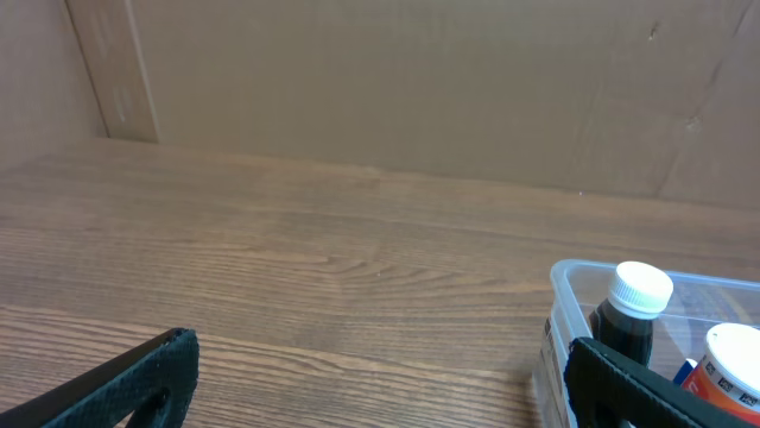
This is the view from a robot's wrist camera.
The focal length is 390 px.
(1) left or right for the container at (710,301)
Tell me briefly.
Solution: Right, as far as I can tell.
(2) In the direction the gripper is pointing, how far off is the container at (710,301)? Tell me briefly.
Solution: That'd be 13.7 centimetres.
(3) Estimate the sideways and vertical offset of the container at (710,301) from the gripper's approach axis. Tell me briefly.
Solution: Shift 22.4 centimetres to the right and 9.5 centimetres down.
